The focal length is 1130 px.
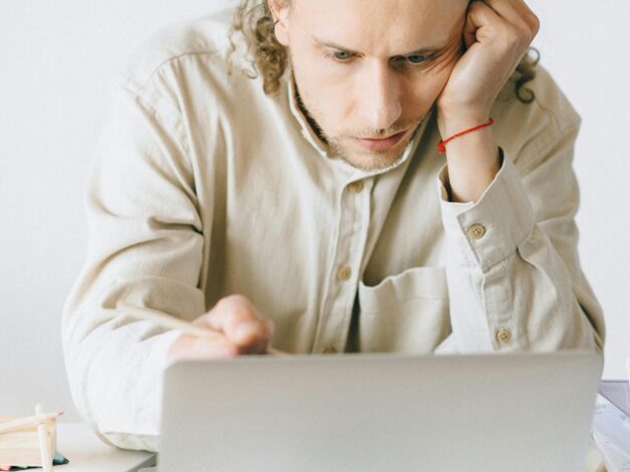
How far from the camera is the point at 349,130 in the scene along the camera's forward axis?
1324mm

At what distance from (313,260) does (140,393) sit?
0.43 m

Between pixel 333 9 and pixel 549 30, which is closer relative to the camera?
pixel 333 9

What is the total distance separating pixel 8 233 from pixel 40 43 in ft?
1.23

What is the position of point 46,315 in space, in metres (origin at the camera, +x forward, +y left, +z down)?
(2.28, 0.53, 0.16)

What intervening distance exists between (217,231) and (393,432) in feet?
2.41

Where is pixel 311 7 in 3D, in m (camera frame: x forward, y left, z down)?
(1.26, 0.00, -0.25)

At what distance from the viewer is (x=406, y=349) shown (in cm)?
148

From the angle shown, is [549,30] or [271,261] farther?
[549,30]

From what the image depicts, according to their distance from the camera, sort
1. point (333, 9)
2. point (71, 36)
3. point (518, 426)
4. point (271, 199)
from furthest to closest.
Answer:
1. point (71, 36)
2. point (271, 199)
3. point (333, 9)
4. point (518, 426)

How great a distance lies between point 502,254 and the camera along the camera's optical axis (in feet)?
4.20

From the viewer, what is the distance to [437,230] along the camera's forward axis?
4.87ft

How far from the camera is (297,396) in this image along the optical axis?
744mm

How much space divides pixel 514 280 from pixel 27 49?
1.26 metres

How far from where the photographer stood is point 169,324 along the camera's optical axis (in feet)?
2.80

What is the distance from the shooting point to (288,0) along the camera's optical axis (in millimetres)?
1331

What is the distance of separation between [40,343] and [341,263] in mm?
1042

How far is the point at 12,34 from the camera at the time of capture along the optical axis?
86.3 inches

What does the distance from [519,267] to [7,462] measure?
2.00ft

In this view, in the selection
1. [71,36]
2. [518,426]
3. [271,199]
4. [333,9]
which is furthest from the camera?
[71,36]

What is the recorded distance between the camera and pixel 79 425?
1.24 m

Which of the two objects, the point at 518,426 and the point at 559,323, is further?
the point at 559,323

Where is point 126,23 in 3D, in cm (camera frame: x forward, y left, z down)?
(219, 36, -41)
